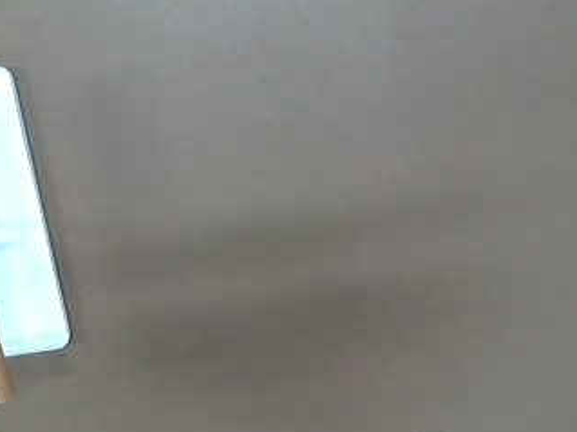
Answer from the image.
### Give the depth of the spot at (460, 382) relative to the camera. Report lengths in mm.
About 619 mm from the camera.

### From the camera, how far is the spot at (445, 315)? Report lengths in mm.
Roughly 604 mm.

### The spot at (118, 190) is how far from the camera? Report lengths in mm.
568 mm from the camera.

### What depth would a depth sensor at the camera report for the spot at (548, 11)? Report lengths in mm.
Close to 549 mm.

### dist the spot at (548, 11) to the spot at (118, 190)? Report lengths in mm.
It's about 370 mm.

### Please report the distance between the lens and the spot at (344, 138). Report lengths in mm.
The depth is 566 mm.

